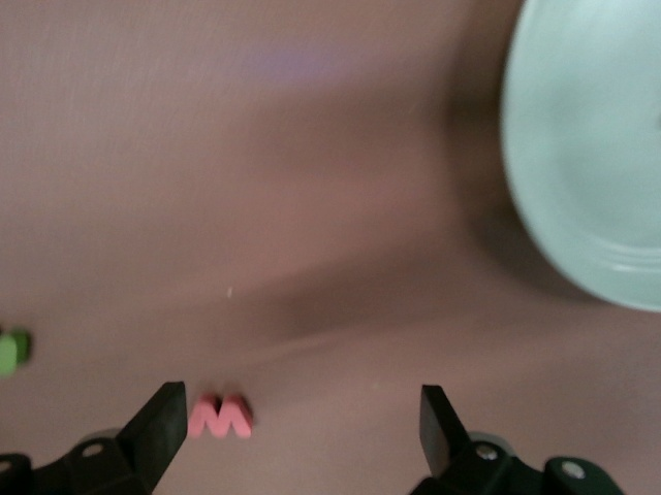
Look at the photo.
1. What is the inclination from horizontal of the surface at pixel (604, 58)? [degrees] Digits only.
3
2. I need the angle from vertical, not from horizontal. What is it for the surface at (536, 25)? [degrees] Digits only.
44
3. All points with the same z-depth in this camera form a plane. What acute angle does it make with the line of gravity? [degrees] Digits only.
68
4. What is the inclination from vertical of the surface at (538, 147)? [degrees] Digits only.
64
